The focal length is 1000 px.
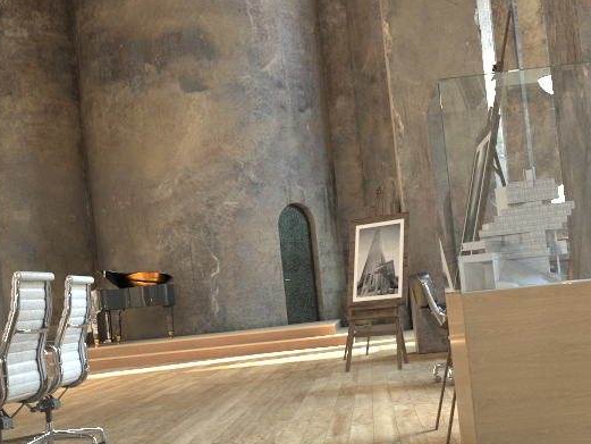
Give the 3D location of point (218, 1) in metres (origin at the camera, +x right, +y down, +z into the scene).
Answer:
(-1.44, -4.07, 18.76)

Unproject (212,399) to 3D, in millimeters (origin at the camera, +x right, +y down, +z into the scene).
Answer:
(-708, 1513, 8438)

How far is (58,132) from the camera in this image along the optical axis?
19903mm

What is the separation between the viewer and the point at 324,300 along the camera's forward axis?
19.2m

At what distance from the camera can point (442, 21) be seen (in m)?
11.8

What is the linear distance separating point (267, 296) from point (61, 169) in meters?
4.98

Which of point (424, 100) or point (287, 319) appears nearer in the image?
point (424, 100)

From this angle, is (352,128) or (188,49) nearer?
(188,49)

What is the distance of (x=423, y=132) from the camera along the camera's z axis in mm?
11719

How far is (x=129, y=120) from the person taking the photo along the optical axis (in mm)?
18900

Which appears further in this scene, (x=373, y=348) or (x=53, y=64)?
(x=53, y=64)

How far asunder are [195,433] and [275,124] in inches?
516

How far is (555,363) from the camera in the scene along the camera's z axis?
3727mm

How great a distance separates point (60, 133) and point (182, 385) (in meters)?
10.7

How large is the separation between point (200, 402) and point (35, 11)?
13650 mm

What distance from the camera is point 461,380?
13.5ft

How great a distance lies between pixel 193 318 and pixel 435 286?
25.0ft

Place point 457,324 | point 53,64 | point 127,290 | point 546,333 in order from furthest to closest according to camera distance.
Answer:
point 53,64
point 127,290
point 457,324
point 546,333

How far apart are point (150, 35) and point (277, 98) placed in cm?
263

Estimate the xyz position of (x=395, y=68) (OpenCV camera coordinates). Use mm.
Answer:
(1167, -1784, 11801)

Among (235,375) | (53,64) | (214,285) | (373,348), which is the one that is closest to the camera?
(235,375)

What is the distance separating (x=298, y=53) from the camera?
1953 centimetres

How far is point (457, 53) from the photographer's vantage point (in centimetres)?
1175
